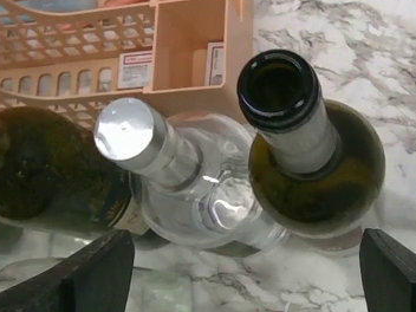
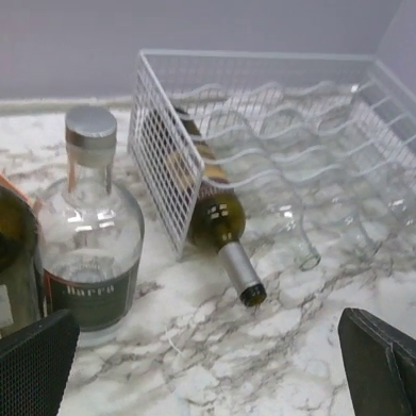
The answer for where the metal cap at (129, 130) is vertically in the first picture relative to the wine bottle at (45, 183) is up.
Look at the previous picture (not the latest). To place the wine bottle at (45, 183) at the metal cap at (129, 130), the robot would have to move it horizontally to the right in the image.
